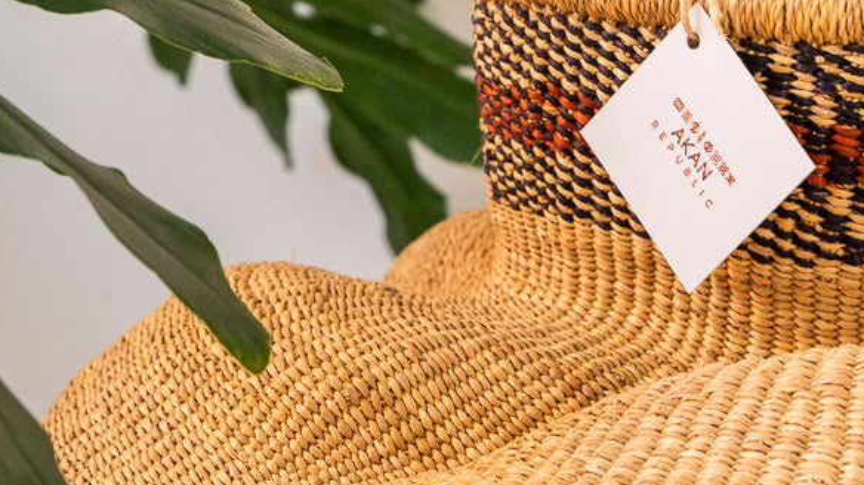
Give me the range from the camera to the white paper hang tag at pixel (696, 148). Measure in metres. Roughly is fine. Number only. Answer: 0.68
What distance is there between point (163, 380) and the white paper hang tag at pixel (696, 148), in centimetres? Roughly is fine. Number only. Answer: 16
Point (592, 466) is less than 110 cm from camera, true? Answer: Yes
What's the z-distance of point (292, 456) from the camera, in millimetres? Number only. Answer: 678
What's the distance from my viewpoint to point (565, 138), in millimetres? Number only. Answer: 714
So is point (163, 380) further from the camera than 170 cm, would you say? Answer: No
